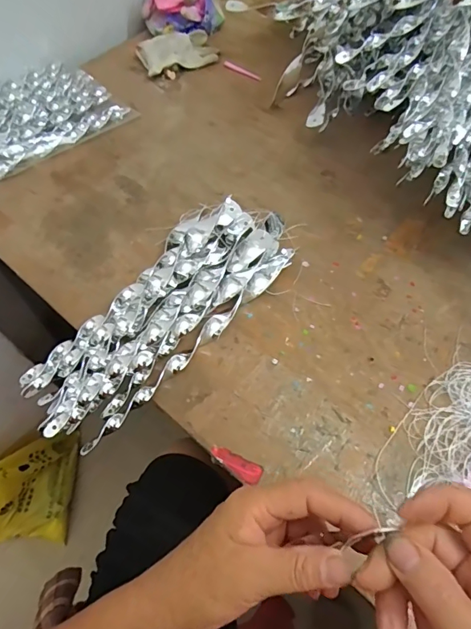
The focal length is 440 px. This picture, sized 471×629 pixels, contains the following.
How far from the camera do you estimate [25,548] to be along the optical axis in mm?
1045

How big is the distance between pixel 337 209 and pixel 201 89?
0.337 meters

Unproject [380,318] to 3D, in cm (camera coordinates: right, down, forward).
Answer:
(15.4, 0.4, 46.5)

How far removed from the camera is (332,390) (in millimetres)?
420

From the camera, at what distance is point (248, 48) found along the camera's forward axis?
0.779m

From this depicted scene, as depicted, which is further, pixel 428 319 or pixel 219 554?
pixel 428 319

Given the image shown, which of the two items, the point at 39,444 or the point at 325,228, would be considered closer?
the point at 325,228

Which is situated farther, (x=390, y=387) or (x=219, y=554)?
(x=390, y=387)

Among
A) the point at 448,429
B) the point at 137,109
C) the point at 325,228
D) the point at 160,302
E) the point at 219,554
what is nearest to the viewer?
the point at 219,554

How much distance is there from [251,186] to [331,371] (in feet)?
0.907

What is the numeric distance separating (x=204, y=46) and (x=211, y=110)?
0.176 metres

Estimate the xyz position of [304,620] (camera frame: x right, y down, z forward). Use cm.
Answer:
(14.5, 64.8, 92.2)

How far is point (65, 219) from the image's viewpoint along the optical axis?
54.6 centimetres

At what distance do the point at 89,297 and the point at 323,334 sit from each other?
26.0 centimetres

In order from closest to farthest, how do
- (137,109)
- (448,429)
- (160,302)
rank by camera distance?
(448,429) < (160,302) < (137,109)

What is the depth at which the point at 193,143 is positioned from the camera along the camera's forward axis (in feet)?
2.056

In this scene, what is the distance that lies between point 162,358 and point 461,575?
293 mm

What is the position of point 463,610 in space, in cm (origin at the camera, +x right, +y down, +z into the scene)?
(10.4, 13.5, 19.8)

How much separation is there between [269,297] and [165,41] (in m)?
0.517

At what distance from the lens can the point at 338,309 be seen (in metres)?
0.469

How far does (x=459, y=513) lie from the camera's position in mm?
224

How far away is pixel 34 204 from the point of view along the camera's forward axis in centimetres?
55.8

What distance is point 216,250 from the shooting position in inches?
18.74
